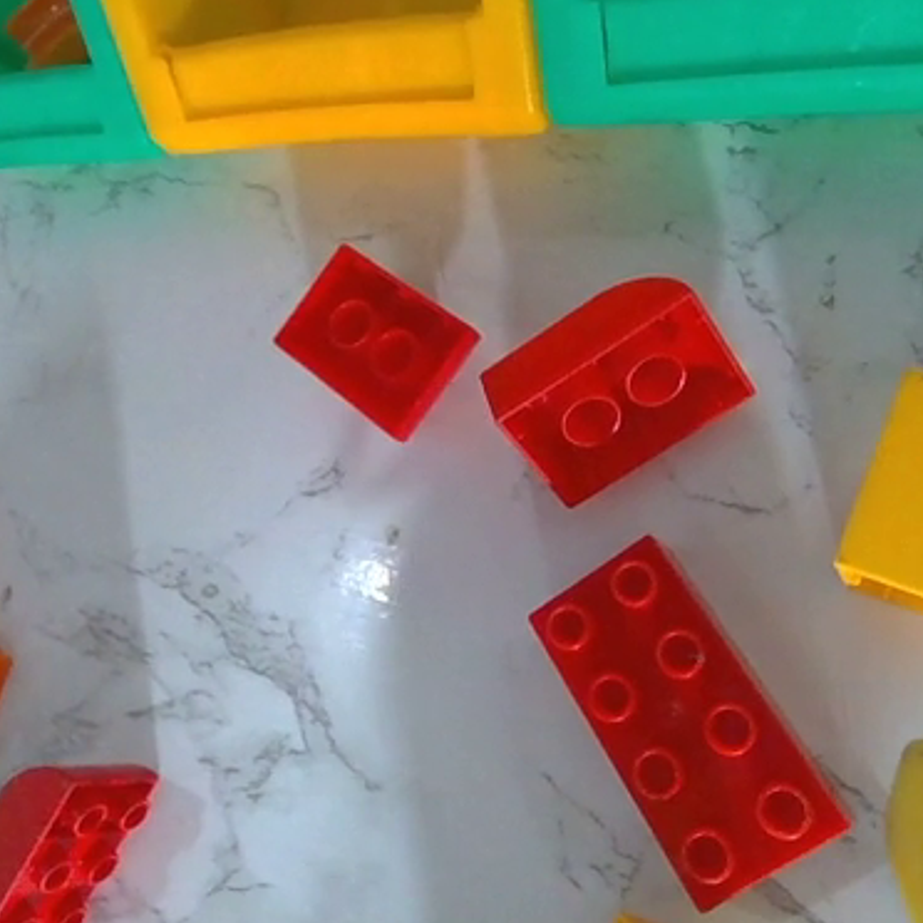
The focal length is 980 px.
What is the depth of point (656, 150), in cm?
24.5
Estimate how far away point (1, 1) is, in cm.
35.9
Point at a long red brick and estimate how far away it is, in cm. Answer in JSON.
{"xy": [691, 725], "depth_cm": 18.3}
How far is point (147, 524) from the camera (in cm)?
28.5
